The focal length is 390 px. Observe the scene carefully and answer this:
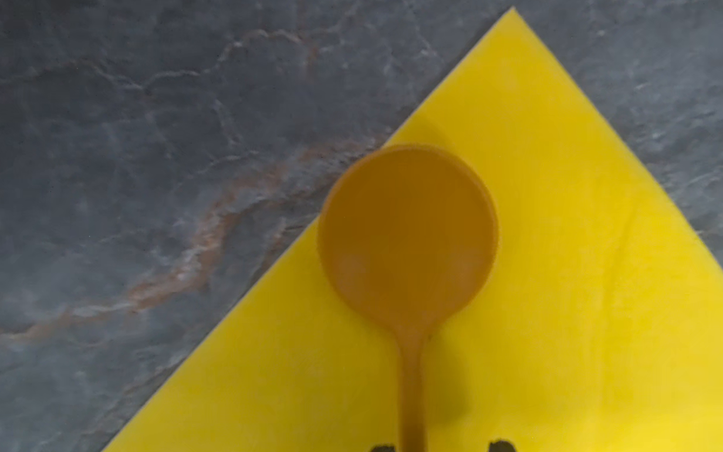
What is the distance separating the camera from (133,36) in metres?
0.10

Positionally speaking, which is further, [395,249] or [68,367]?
[68,367]

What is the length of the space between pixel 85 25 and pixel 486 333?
116 mm

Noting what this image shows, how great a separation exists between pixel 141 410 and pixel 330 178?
0.07 m

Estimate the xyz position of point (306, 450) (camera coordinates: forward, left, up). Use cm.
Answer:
(11.0, 1.4, -5.7)

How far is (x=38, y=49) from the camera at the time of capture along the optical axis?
0.344ft

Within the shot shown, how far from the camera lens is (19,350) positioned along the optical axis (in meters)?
0.11

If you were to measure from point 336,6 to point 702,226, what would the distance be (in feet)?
0.37

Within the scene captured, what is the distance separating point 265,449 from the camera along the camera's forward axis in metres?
0.11

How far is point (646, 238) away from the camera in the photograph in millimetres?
97

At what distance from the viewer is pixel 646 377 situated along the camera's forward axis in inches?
3.98

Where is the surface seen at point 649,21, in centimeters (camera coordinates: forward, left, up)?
(9.3, -7.4, 5.0)

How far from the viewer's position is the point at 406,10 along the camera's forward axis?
97mm

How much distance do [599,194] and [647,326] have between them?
0.129 feet

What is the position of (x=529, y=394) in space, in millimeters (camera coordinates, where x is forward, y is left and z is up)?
(104, -48, -45)

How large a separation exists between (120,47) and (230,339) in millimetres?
68

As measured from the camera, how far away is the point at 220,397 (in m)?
0.11

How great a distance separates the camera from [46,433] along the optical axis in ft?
0.38

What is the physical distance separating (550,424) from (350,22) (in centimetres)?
11.4
